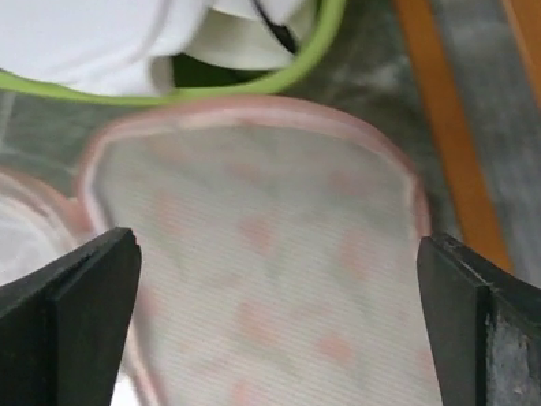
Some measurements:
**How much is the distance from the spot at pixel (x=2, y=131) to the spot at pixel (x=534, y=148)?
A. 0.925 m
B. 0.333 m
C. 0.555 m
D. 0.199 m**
B.

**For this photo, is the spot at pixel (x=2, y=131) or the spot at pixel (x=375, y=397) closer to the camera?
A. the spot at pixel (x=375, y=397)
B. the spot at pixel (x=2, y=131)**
A.

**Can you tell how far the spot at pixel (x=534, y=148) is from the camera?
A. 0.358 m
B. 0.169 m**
A.

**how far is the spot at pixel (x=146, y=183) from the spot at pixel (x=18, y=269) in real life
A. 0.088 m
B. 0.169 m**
A.

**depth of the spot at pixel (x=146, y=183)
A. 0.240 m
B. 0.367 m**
B.

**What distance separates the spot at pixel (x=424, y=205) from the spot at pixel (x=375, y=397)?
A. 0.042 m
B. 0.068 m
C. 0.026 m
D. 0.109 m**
D.

